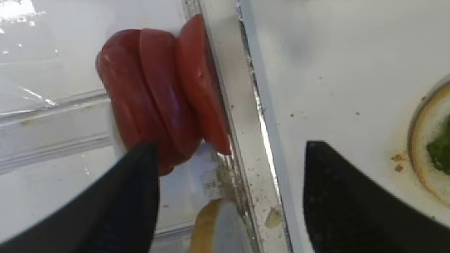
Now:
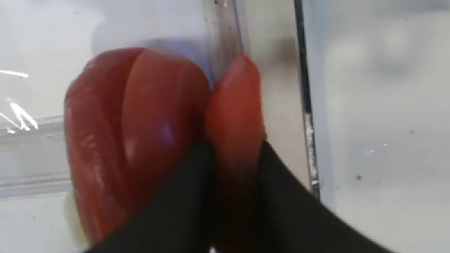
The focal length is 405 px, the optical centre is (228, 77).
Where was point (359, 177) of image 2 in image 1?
[292, 115]
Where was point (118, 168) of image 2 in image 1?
[138, 78]
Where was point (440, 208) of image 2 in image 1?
[348, 131]
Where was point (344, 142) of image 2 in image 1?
[278, 90]
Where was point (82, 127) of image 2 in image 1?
[115, 59]
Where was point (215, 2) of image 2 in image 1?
[186, 2]
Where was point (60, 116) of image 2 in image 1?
[84, 92]
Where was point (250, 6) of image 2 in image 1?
[208, 3]
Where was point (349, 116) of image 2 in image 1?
[279, 71]
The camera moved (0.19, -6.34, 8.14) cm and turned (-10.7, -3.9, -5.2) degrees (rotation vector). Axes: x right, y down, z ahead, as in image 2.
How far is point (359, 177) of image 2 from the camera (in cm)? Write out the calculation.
Same point in image 1: (292, 115)
Lens distortion: small
Corrected for the turn = (292, 115) rotated by (10.7, 3.9, 5.2) degrees = (320, 46)
Parallax in y = 46 - 177 = -131 px
Pixels from centre = 46 - 77 = -31 px
Depth = (focal length * move down - pixels from centre * move ahead) / parallax = (405 * (-6.34) - (-31) * 8.14) / (-131) = (-2567.7 - (-252.34)) / (-131) = -2315.36 / (-131) = 17.7 cm
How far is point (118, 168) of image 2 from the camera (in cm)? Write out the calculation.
Same point in image 1: (138, 78)
Lens distortion: small
Corrected for the turn = (138, 78) rotated by (10.7, 3.9, 5.2) degrees = (169, -5)
Parallax in y = -5 - 168 = -173 px
Pixels from centre = -5 - 77 = -82 px
Depth = (focal length * move down - pixels from centre * move ahead) / parallax = (405 * (-6.34) - (-82) * 8.14) / (-173) = (-2567.7 - (-667.48)) / (-173) = -1900.22 / (-173) = 11.0 cm
